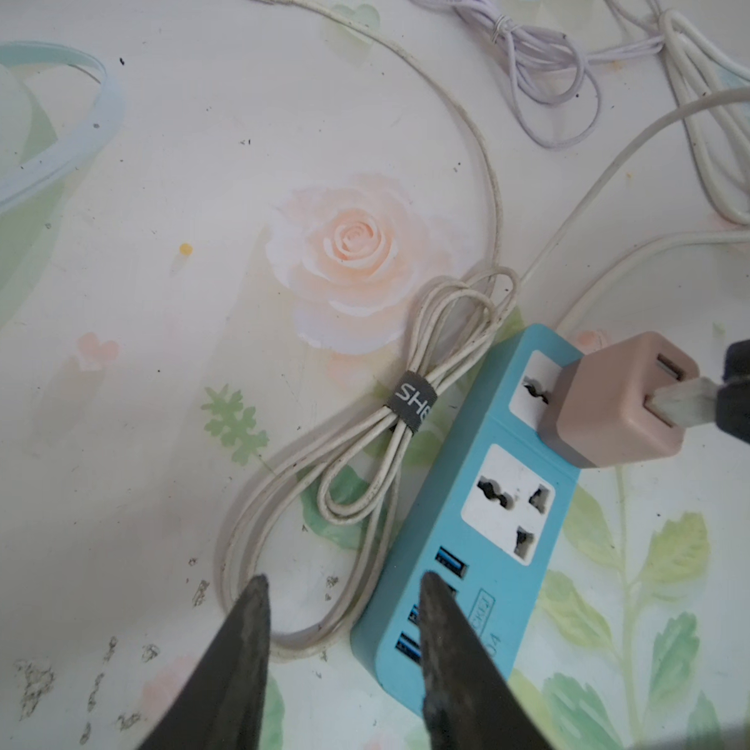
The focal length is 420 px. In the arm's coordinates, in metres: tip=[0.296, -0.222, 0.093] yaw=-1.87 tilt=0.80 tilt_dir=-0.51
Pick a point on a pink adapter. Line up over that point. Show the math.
Pink adapter: at (619, 404)
Going straight down, the gripper lands at: (305, 557)
Error right in the picture ≈ 0.101 m
Error up in the picture ≈ 0.051 m
Picture right, in the arm's axes = (cos(yaw), sin(yaw)) = (cos(-1.87), sin(-1.87)) = (-0.295, -0.956)
Picture up, in the arm's axes = (-sin(yaw), cos(yaw)) = (0.956, -0.295)
Move = error right × picture right + error up × picture up = 0.101 × (-0.295, -0.956) + 0.051 × (0.956, -0.295) = (0.019, -0.112) m
New position = tip + move = (0.296, -0.222) + (0.019, -0.112) = (0.315, -0.334) m
Distance to move = √(0.019² + (-0.112)²) = 0.114 m
Already lined up (within 0.02 m)? 0.114 ≥ 0.02, so no
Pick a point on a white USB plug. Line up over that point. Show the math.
White USB plug: at (685, 395)
Going straight down, the gripper lands at: (305, 557)
Error right in the picture ≈ 0.113 m
Error up in the picture ≈ 0.052 m
Picture right, in the arm's axes = (cos(yaw), sin(yaw)) = (cos(-1.87), sin(-1.87)) = (-0.295, -0.956)
Picture up, in the arm's axes = (-sin(yaw), cos(yaw)) = (0.956, -0.295)
Move = error right × picture right + error up × picture up = 0.113 × (-0.295, -0.956) + 0.052 × (0.956, -0.295) = (0.016, -0.123) m
New position = tip + move = (0.296, -0.222) + (0.016, -0.123) = (0.312, -0.345) m
Distance to move = √(0.016² + (-0.123)²) = 0.124 m
Already lined up (within 0.02 m)? 0.124 ≥ 0.02, so no
